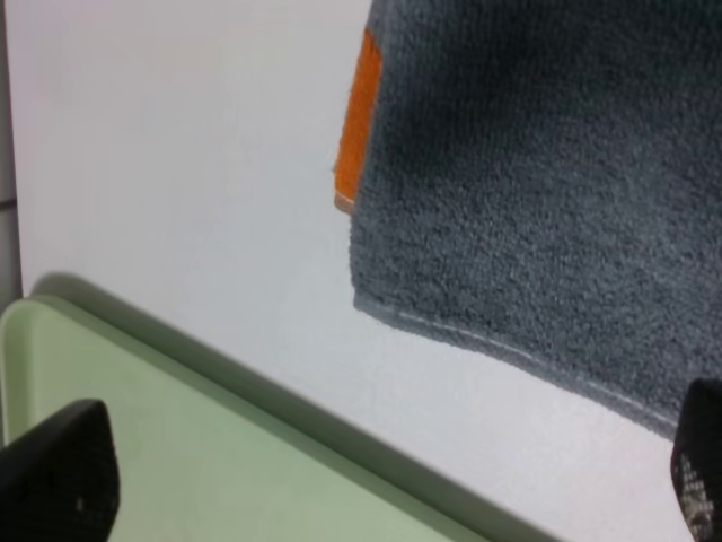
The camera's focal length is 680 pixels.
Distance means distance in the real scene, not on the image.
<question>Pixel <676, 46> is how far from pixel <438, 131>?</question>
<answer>5.8 cm</answer>
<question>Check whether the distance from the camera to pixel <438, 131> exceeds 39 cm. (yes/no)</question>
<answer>no</answer>
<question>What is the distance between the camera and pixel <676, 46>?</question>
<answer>15.0 cm</answer>
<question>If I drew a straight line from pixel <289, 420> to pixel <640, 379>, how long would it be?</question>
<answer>13.8 cm</answer>
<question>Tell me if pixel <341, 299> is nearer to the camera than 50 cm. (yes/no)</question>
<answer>yes</answer>
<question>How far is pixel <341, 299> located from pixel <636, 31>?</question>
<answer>12.4 cm</answer>
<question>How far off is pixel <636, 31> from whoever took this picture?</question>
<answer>15.3 cm</answer>
